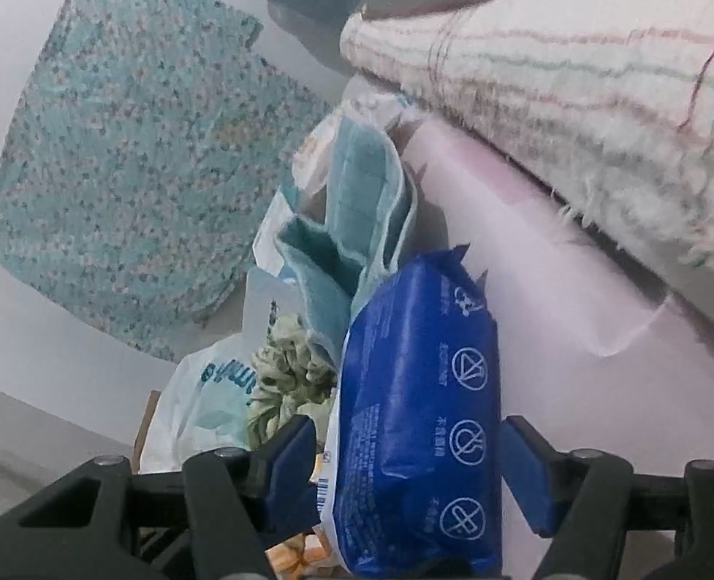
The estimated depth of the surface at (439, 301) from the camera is 18.8 centimetres.
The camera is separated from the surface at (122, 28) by 165.0 centimetres.
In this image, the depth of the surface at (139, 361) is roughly 209.7 centimetres.
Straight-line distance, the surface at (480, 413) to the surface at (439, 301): 4.2 centimetres.
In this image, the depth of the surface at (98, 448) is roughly 166.3 centimetres.
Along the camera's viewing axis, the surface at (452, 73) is 28.2 centimetres out.
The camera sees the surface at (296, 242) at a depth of 29.3 centimetres.
